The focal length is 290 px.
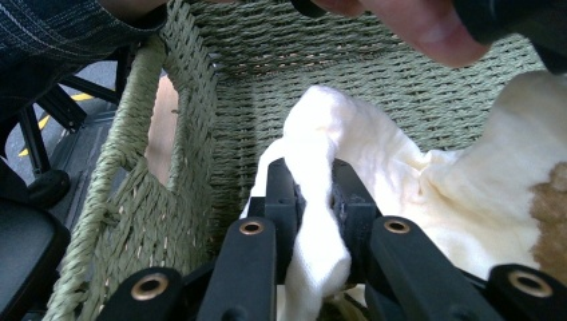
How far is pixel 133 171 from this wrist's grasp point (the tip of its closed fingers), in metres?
0.07

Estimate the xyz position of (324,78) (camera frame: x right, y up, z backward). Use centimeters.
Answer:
(4.0, 7.9, -28.2)

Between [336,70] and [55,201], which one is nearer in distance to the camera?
[336,70]

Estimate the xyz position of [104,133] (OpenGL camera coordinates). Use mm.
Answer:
(-748, 114, -1214)

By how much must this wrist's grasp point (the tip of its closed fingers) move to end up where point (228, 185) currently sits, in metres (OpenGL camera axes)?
(-0.052, -0.013, -0.117)

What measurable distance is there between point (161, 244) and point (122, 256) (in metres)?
0.03

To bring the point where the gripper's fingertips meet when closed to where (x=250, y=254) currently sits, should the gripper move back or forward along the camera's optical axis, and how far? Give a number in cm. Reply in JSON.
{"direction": "back", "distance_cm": 5.3}

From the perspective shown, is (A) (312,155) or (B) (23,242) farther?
(B) (23,242)

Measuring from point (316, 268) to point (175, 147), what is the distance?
0.422ft

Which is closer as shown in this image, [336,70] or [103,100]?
[336,70]

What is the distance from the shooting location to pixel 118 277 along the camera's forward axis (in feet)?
0.34

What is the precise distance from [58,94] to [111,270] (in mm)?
1355

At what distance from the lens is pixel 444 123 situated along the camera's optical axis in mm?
236

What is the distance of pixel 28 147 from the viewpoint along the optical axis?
3.595ft

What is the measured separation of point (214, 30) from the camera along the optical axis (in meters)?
0.25

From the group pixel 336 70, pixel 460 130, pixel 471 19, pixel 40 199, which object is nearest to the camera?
pixel 471 19

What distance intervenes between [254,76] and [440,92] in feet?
0.57

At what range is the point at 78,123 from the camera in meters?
1.24

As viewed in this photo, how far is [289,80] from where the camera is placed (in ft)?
0.94

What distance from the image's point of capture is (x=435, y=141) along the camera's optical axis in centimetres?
22.8

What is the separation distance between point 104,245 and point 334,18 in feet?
0.81

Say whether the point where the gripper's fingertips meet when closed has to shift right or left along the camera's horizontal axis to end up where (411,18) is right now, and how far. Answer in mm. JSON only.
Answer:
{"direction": "right", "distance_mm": 25}

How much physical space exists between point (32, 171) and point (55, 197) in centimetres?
17.5

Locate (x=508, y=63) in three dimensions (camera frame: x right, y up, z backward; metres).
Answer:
(0.204, 0.088, -0.261)

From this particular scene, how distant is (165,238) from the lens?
14.2 centimetres

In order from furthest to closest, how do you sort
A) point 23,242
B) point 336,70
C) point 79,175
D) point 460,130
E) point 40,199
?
point 79,175 > point 40,199 > point 336,70 > point 460,130 > point 23,242

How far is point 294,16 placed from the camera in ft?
0.82
